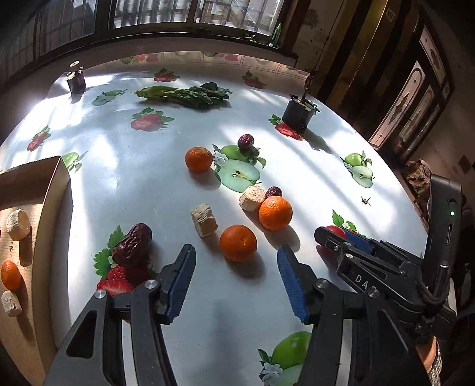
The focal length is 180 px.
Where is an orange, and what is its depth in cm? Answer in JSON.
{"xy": [238, 241], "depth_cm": 14.9}
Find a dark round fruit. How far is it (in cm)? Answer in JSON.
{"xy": [274, 191], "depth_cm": 20.4}
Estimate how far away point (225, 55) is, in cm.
42.2
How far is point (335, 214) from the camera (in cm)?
22.9
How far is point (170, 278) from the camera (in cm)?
8.3
